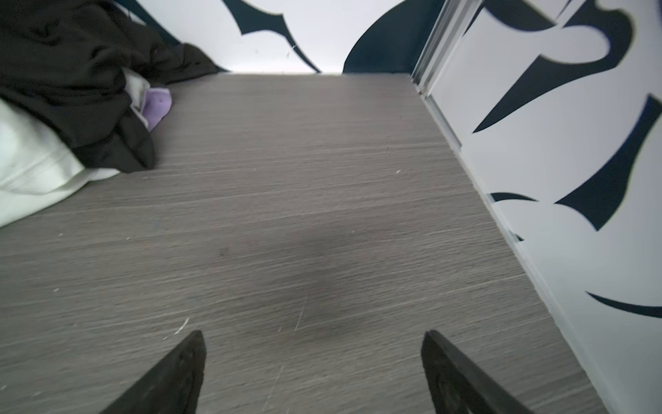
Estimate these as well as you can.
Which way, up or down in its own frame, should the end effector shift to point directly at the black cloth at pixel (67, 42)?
For pointing at the black cloth at pixel (67, 42), the required vertical shift in gripper coordinates is up.
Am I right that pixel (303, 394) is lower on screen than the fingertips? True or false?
True.
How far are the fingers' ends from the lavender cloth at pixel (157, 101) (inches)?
About 12.3 in from the lavender cloth at pixel (157, 101).
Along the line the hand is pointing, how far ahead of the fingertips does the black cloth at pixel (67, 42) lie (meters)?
Looks like 0.194 m.
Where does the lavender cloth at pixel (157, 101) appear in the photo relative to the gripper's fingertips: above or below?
In the photo, the lavender cloth at pixel (157, 101) is above the gripper's fingertips.
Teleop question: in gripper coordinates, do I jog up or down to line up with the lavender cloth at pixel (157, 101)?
In the gripper frame, the vertical direction toward the lavender cloth at pixel (157, 101) is up.
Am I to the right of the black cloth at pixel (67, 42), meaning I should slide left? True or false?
true
